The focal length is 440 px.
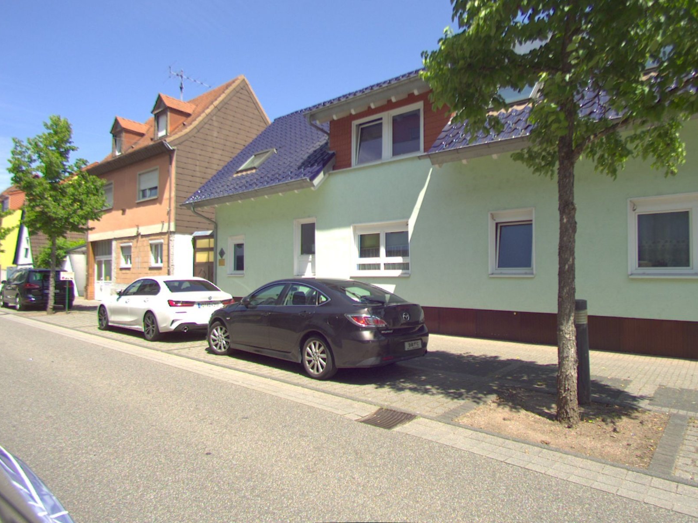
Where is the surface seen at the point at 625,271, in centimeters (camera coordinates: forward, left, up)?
(783, -512, -17)

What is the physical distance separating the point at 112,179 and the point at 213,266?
10718 millimetres

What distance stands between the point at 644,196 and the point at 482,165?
129 inches

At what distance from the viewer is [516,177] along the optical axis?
30.4ft

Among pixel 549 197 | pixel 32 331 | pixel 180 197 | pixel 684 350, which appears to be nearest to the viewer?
pixel 684 350

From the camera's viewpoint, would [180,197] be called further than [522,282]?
Yes

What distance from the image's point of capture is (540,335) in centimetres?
885

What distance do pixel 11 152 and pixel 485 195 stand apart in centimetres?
1630

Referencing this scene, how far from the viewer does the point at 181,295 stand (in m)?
9.81

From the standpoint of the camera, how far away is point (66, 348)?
9055 mm

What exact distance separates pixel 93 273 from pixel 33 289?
7.88 metres

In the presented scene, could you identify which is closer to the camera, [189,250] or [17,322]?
[17,322]

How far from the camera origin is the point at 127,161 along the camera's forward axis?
21644 mm

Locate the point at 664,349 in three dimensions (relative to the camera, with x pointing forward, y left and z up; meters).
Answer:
(7.45, -5.58, -1.52)

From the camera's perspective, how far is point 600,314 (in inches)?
319

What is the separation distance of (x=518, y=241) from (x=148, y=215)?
17.2m

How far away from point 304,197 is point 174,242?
27.2ft

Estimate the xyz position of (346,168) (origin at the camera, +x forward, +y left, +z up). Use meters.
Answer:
(12.71, 0.07, 2.66)

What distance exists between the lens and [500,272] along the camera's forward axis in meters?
9.57

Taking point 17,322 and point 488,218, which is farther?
point 17,322

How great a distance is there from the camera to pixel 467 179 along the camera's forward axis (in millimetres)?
10048

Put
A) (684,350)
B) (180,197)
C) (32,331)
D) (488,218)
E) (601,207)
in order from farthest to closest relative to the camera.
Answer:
(180,197) > (32,331) > (488,218) > (601,207) > (684,350)

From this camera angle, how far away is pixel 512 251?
9.52m
